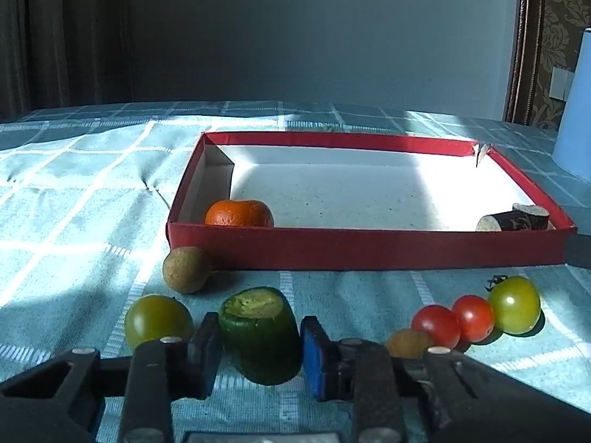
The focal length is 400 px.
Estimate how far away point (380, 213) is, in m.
0.33
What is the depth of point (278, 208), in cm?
32.6
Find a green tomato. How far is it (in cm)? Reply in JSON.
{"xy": [515, 301], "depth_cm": 19.5}
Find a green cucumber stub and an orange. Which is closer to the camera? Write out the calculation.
Green cucumber stub: at (257, 320), depth ≈ 13.4 cm
Orange: at (236, 213), depth ≈ 25.1 cm
Compare the depths: 13.4 < 25.1
Closer to the camera: green cucumber stub
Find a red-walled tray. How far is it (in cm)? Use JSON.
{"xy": [392, 201], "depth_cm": 34.6}
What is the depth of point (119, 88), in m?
1.28
